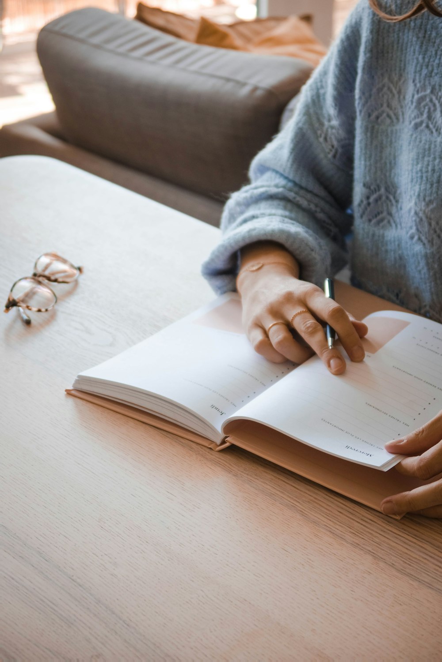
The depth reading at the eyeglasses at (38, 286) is 104.8cm.
